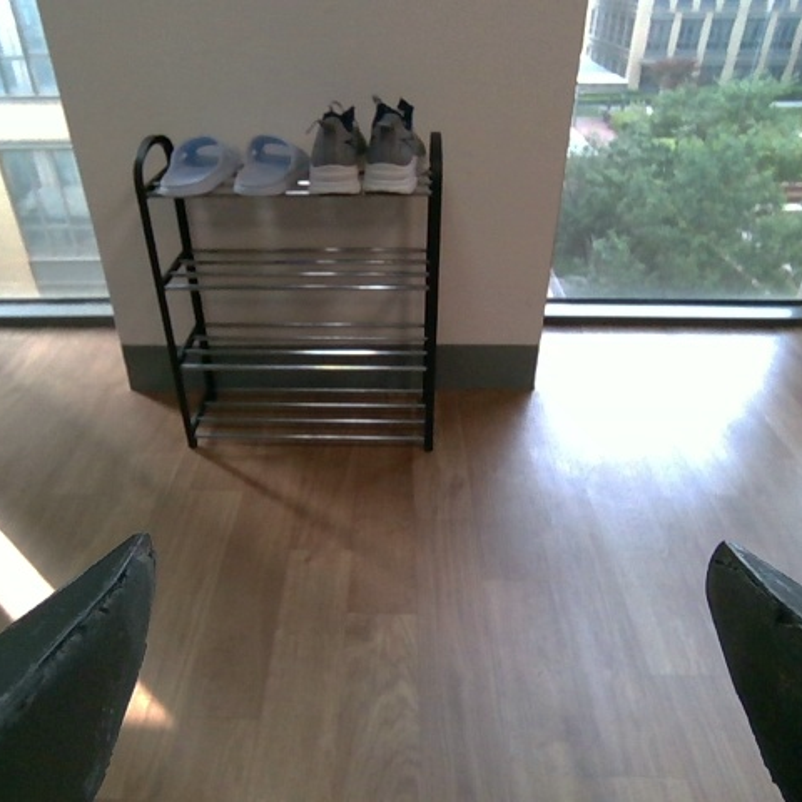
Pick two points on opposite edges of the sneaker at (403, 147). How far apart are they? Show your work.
True size: about 9.5 cm
Endpoints: (370, 143), (424, 150)
Size in pixels = sqrt((424 - 370)^2 + (150 - 143)^2) = 54 px
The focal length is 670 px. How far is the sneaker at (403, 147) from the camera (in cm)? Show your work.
Distance from the camera = focal length * true size / size in pixels = 670 * 9.5 / 54 = 117.9 cm
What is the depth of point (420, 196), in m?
1.249
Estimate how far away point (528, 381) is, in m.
1.496
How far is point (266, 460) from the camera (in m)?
1.309
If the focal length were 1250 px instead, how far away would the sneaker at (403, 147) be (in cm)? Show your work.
Distance from the camera = focal length * true size / size in pixels = 1250 * 9.5 / 54 = 219.9 cm
